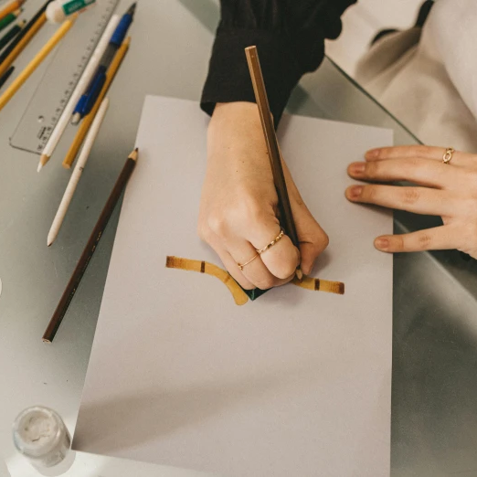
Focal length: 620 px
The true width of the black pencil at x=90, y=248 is 0.007 m.
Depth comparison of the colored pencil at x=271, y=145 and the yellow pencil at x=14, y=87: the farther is the yellow pencil.
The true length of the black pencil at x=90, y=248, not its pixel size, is 0.162 m.
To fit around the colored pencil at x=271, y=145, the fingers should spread 0.006 m.
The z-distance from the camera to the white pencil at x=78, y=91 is 0.529 m.
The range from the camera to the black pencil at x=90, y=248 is 0.473 m.
